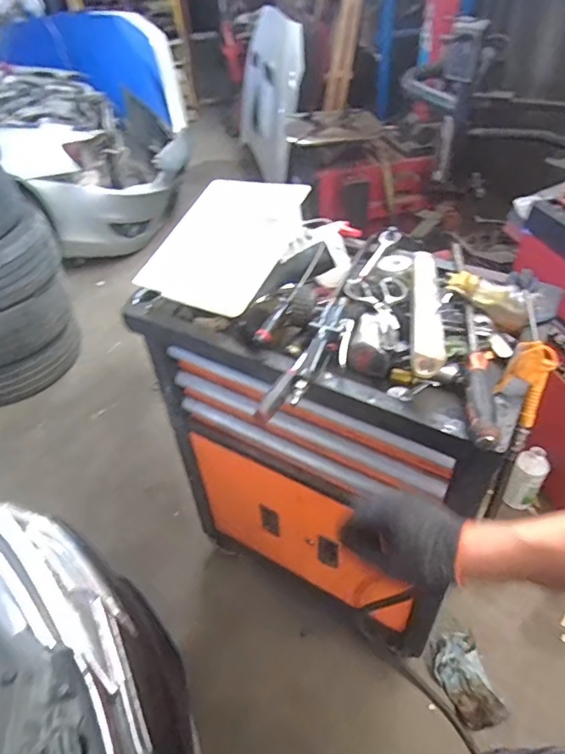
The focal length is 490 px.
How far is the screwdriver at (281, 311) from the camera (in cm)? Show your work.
Edges: (320, 242), (265, 346)
Actual span parallel to the image plane ~ 20.9 cm
Span in the image = sqrt((320 - 265)**2 + (346 - 242)**2) = 118 px
Depth = focal length * actual span / span in the image = 490 * 20.9 / 118 = 86.8 cm
